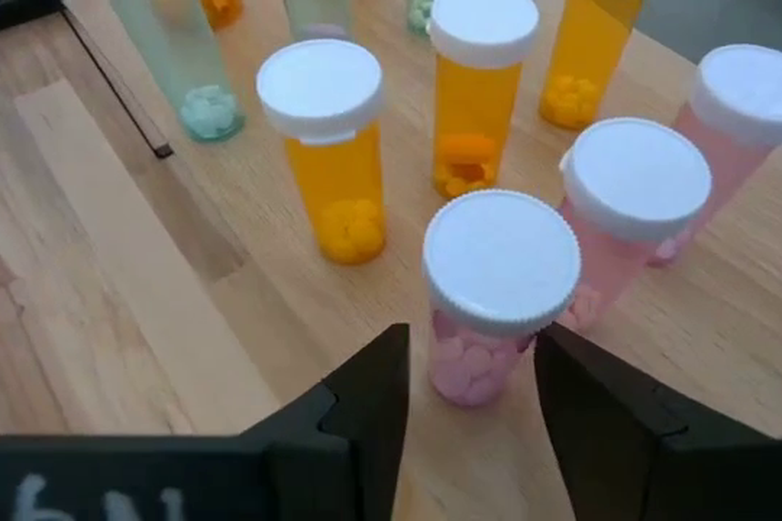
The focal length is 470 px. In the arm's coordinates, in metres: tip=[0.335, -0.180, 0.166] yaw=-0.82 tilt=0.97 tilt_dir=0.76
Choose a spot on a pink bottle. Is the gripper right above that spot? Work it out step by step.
Pink bottle: at (497, 295)
Spot straight below the gripper: (477, 342)
Error right in the picture ~ 0.000 m
Error up in the picture ~ -0.008 m (as if seen from straight overhead; perspective puts the point's pixel above the landing spot)
Picture right, in the arm's axes = (cos(yaw), sin(yaw)) = (cos(-0.82), sin(-0.82)) = (0.682, -0.731)
Picture up, in the arm's axes = (-sin(yaw), cos(yaw)) = (0.731, 0.682)
Move = error right * picture right + error up * picture up = 0.000 * (0.682, -0.731) + (-0.008) * (0.731, 0.682) = (-0.006, -0.005) m
Target = tip + move = (0.335, -0.180) + (-0.006, -0.005) = (0.329, -0.185) m
Length of the move = sqrt((-0.006)**2 + (-0.005)**2) = 0.008 m
Lined up (within 0.02 m)? 0.008 < 0.02, so yes
